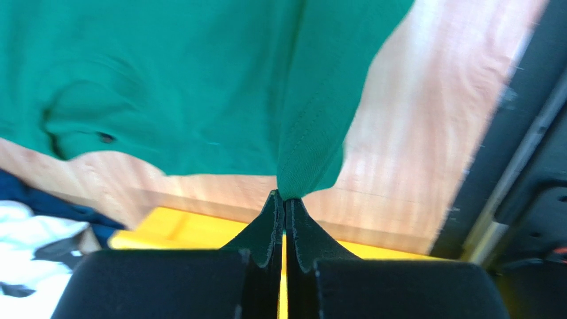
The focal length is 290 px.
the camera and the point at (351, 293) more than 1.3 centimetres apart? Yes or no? Yes
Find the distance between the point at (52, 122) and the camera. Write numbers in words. Twenty-eight centimetres
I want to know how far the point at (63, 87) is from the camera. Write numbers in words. Twenty-six centimetres
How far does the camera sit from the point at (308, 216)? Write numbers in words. Eleven centimetres
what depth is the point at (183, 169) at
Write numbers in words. Twenty-eight centimetres
